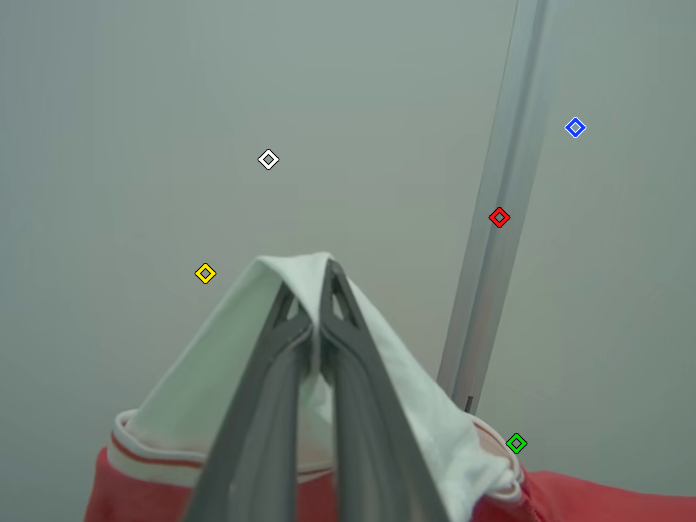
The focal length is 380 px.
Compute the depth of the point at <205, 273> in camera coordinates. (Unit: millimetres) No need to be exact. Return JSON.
{"result_mm": 440}
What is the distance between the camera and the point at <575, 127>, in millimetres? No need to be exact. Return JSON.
{"result_mm": 534}
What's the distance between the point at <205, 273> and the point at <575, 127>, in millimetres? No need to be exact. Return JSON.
{"result_mm": 522}
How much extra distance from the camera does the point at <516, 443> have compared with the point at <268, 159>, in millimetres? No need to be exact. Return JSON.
{"result_mm": 147}
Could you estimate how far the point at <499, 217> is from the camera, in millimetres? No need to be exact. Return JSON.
{"result_mm": 525}
